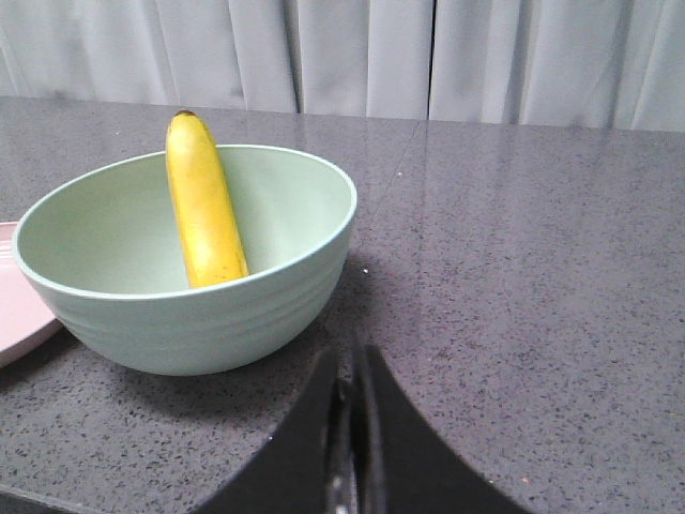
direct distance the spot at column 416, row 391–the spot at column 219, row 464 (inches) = 5
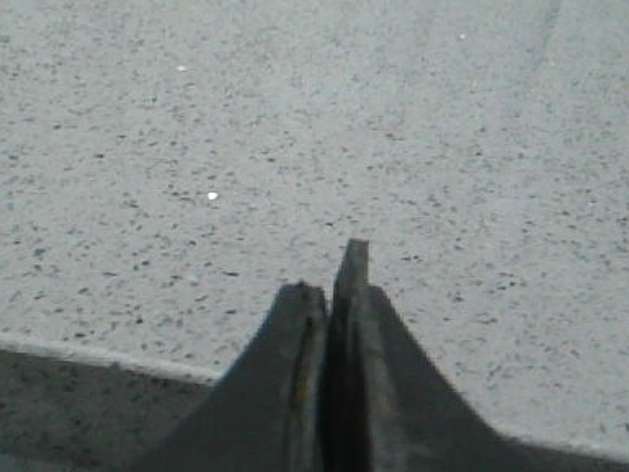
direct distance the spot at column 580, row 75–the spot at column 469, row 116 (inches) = 3
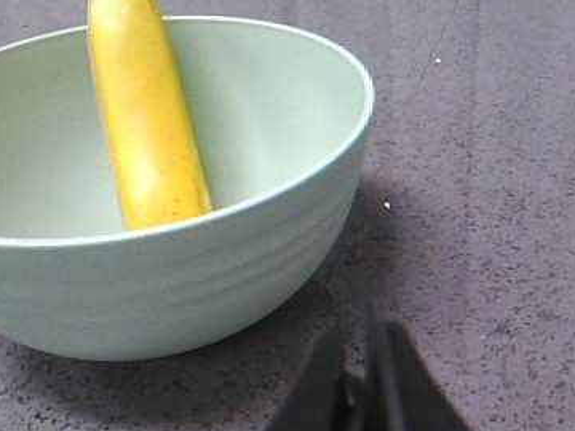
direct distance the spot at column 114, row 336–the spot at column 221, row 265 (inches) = 2
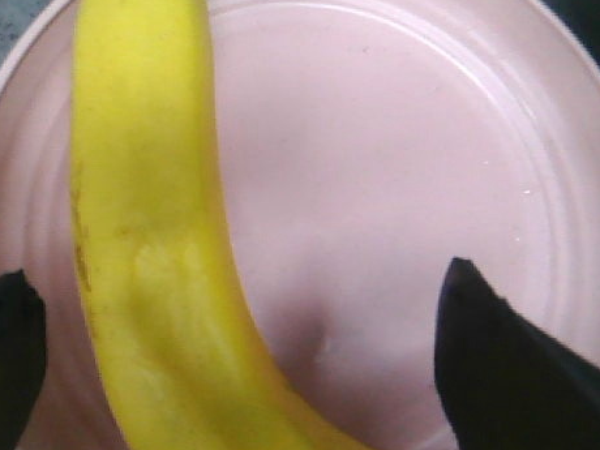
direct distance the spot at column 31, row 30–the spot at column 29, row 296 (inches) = 4
